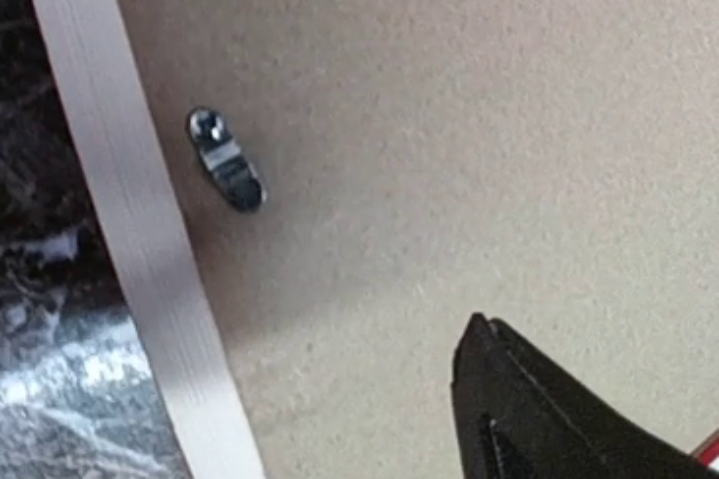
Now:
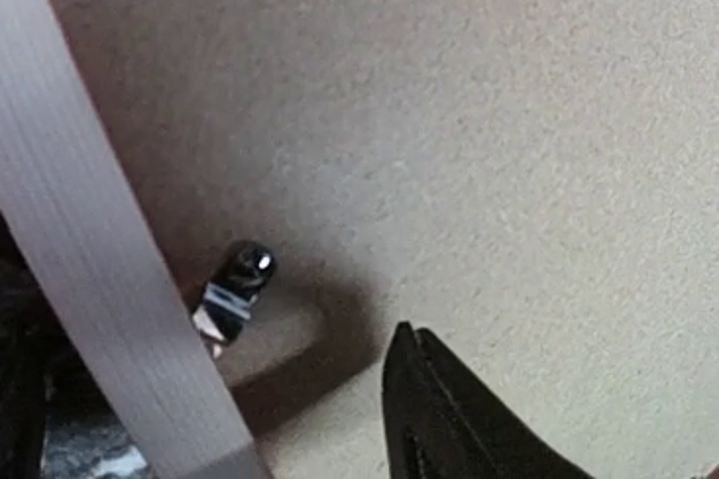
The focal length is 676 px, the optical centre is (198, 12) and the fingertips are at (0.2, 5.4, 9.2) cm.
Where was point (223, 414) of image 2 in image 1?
[190, 279]
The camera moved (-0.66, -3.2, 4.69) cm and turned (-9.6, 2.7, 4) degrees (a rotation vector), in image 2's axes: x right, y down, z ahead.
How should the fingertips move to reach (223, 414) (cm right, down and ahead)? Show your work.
In image 1: (190, 279)
Lens distortion: too large to triangulate
Depth by eye ≈ 8.7 cm
Right of the camera ≈ 0.4 cm
Down from the camera ≈ 5.9 cm
Offset = (right, down, depth) - fingertips = (0.4, 5.9, 8.7) - (0.2, 5.4, 9.2) = (0.2, 0.5, -0.5) cm
Between the fingers? yes
